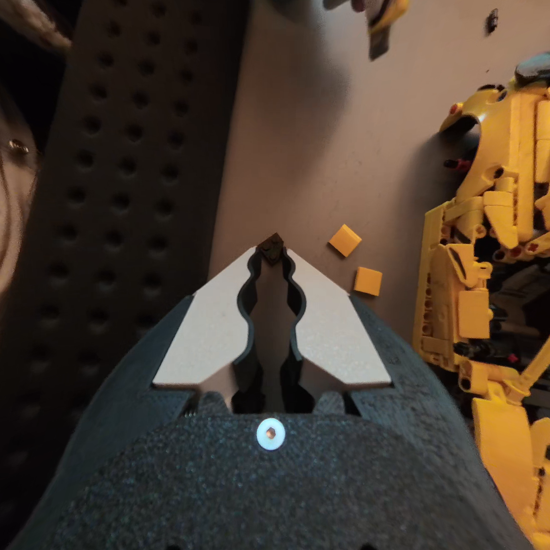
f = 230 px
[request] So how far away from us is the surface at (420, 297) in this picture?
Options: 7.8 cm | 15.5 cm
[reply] 15.5 cm
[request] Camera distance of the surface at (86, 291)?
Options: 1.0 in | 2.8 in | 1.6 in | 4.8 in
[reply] 4.8 in
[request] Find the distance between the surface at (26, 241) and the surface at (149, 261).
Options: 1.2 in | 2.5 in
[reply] 2.5 in
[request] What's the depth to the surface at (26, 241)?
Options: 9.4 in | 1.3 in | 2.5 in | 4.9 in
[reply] 4.9 in
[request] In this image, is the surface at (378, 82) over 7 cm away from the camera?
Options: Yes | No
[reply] Yes
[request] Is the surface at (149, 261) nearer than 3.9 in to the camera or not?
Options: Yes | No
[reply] No
